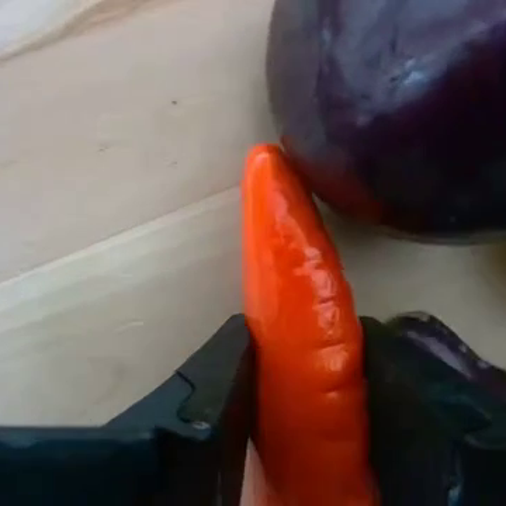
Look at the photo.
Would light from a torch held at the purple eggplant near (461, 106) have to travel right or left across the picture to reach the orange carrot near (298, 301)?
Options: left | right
left
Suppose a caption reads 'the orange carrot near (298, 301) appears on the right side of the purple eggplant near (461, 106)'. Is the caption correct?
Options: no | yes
no
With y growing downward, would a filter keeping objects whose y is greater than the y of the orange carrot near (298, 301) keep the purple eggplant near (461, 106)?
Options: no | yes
no
